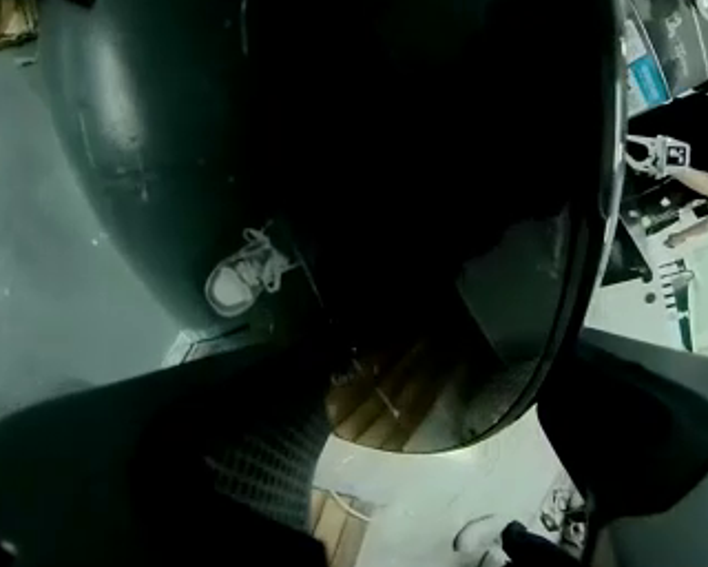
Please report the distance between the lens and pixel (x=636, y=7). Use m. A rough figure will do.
Roughly 0.12 metres.
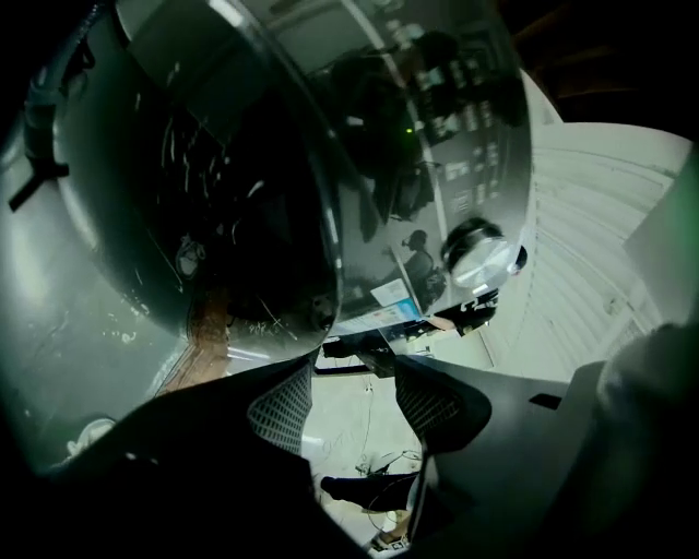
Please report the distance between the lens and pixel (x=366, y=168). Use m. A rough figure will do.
Roughly 0.09 metres.
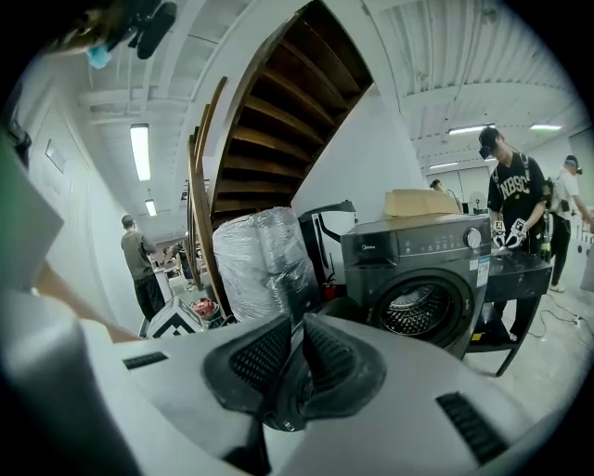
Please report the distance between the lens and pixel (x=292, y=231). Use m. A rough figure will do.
Roughly 0.98 metres.
